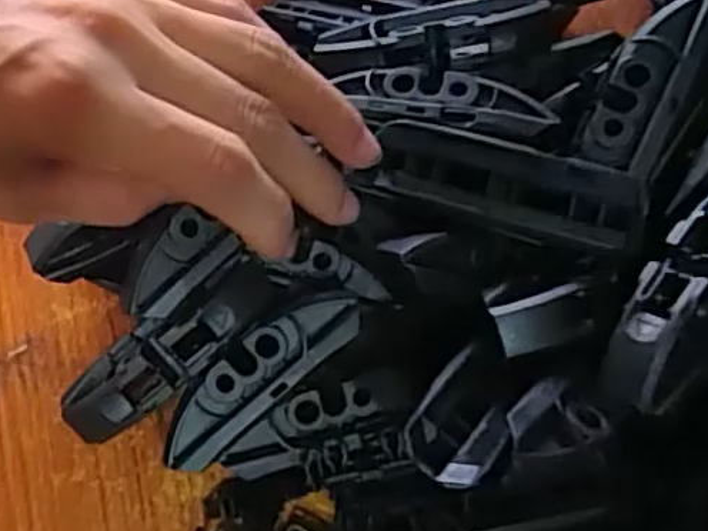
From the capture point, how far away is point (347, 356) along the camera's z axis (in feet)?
0.842

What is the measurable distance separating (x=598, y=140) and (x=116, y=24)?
145 mm

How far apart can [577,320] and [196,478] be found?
0.385 ft

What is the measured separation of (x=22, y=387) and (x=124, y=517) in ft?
0.168

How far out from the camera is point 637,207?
0.799 ft

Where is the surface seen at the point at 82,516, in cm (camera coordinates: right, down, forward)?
(-8.1, 7.5, 24.1)

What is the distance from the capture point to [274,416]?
243 mm

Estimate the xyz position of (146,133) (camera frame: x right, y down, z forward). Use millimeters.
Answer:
(-47, -30, 181)

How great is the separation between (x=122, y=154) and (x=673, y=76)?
15.9cm

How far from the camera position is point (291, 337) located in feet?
0.798

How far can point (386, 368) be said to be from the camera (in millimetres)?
250

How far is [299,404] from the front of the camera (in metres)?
0.243

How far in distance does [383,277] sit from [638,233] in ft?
0.235

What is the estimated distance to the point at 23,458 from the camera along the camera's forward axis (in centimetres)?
24.2

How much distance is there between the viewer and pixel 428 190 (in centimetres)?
23.8

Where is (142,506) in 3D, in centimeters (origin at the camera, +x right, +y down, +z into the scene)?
(-6.5, 7.2, 24.6)

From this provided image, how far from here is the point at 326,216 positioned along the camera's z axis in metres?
0.233

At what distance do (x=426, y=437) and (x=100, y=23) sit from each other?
0.414 ft
